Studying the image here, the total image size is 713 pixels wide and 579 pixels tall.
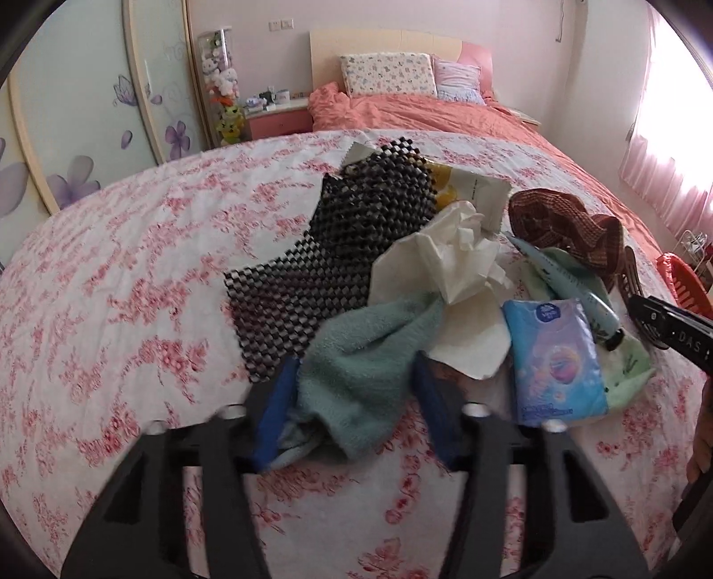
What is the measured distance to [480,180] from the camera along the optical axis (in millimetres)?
190

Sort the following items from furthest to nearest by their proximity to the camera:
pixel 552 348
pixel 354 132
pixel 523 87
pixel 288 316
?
1. pixel 523 87
2. pixel 354 132
3. pixel 288 316
4. pixel 552 348

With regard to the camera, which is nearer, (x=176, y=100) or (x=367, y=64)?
(x=176, y=100)

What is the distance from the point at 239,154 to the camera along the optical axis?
1.002ft

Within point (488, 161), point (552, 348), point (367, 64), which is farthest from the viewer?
point (367, 64)

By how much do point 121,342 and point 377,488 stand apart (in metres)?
0.177

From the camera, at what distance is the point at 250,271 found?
0.167 m

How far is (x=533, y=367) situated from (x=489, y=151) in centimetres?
32.8

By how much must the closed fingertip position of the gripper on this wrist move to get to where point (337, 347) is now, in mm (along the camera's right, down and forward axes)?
(-7, -12, -19)

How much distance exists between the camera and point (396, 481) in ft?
0.312

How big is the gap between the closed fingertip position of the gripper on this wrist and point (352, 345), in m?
0.022

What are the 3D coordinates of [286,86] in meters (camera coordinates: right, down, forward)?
(-0.521, -1.547, 1.607)

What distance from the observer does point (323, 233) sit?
160 millimetres

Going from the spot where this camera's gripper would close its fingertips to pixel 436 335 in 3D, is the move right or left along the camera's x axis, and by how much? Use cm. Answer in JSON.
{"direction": "right", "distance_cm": 3.7}

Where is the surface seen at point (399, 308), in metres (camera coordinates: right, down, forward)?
(0.020, 0.008, 0.123)

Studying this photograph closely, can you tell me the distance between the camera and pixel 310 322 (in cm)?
14.3

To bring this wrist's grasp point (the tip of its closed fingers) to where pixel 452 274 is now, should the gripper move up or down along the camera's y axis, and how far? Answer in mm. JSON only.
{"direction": "up", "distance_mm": 42}

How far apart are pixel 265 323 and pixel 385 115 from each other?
1.442 m

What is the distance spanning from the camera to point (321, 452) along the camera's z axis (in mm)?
103

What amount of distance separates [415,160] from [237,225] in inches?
5.69

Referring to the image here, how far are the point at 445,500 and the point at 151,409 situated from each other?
15.3 cm

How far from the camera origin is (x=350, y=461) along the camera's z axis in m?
0.101

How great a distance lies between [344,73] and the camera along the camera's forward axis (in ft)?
4.698

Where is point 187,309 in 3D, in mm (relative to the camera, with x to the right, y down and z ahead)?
(-106, 12, 151)

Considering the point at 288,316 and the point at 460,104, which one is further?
the point at 460,104

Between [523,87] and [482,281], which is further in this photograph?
[523,87]
